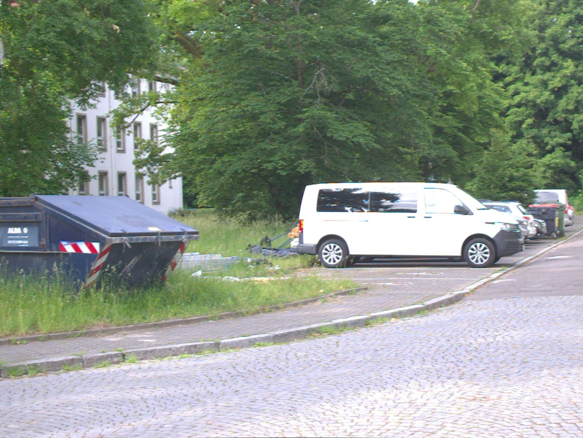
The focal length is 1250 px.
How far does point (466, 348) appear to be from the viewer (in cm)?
1262

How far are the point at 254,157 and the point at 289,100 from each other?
2926 millimetres

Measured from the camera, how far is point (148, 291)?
16.6 meters

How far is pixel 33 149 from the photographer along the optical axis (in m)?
34.0

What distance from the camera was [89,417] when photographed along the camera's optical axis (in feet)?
29.9

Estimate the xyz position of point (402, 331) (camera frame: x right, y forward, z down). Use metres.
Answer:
(1.34, 15.02, 1.34)

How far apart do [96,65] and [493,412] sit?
25.3 m

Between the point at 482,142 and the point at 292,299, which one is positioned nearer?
the point at 292,299

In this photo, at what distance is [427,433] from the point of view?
316 inches

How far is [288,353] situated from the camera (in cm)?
1307

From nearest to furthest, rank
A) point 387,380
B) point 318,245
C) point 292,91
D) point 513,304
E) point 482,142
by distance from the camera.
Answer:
point 387,380, point 513,304, point 318,245, point 292,91, point 482,142

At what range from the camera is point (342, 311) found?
1750 centimetres

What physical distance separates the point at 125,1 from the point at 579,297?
19.6 m

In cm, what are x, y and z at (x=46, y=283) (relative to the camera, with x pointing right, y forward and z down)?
(-317, 1615, 83)

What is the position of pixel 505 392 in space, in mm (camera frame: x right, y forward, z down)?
(1650, 9647, 1330)

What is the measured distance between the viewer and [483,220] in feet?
92.3

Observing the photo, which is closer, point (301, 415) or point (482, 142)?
point (301, 415)

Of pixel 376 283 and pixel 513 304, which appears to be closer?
pixel 513 304

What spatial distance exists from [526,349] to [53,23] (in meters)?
21.8

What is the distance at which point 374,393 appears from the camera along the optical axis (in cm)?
964

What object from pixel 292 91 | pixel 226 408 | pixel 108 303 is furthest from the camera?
pixel 292 91

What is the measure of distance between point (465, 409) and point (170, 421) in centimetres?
210

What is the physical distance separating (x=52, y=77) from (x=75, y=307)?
22.8m
